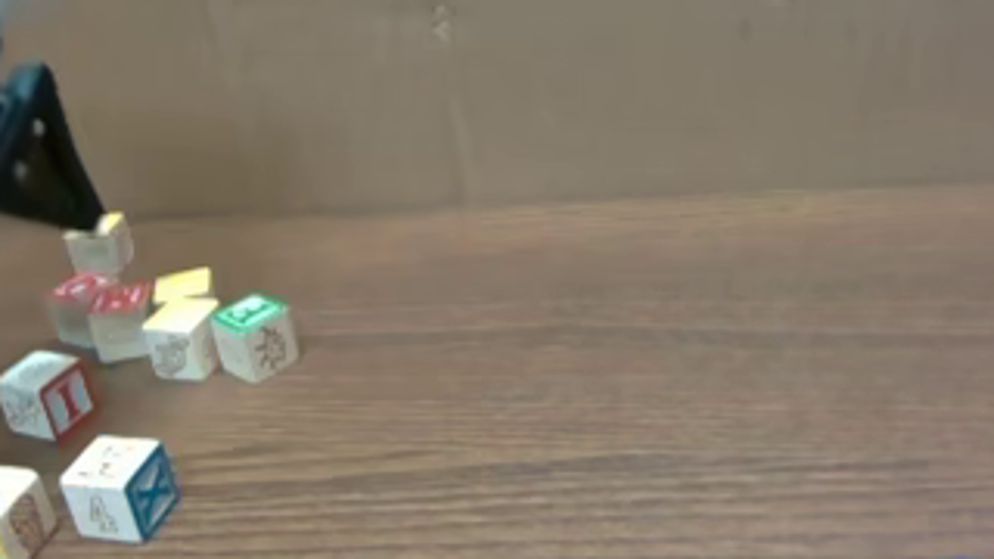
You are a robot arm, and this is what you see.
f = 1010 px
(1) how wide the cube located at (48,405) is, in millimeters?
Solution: 42
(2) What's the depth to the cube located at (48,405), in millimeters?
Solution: 471
